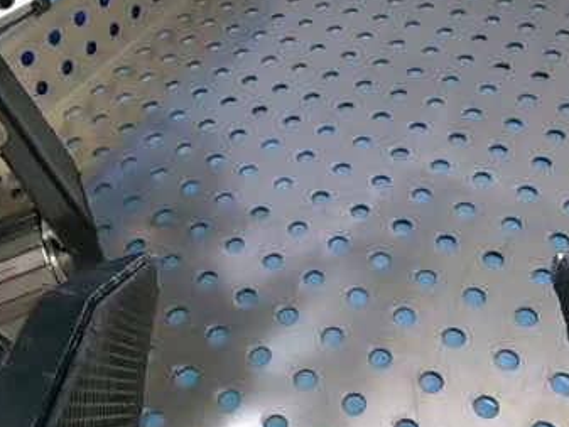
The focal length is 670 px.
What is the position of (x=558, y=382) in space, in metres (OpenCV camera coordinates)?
(0.074, 0.046, 0.183)

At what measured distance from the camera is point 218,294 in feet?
0.71

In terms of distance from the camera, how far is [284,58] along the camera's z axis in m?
0.29

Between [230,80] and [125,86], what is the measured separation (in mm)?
48

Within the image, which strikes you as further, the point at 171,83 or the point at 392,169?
the point at 171,83

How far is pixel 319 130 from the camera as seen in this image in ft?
0.86

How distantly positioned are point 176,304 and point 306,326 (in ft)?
0.14

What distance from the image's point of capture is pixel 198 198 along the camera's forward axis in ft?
0.81

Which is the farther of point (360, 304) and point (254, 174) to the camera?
point (254, 174)

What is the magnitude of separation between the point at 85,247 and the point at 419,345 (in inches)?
4.11

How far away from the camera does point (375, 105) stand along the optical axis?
0.877 feet

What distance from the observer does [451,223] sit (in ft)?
0.73

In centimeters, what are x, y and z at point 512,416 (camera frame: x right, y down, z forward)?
(6.0, 5.4, 17.8)

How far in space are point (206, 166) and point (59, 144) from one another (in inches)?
2.68

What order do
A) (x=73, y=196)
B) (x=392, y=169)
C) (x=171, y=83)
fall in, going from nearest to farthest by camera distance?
1. (x=73, y=196)
2. (x=392, y=169)
3. (x=171, y=83)

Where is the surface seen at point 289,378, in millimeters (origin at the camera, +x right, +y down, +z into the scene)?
(1, 48, 194)

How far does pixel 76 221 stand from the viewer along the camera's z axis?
0.20 meters

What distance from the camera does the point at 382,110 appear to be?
10.41 inches

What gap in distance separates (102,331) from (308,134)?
19.2 centimetres

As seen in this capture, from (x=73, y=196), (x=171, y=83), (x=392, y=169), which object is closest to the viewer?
(x=73, y=196)

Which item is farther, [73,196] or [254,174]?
[254,174]

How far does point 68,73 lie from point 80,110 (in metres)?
0.02

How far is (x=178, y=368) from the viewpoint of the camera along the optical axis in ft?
0.66
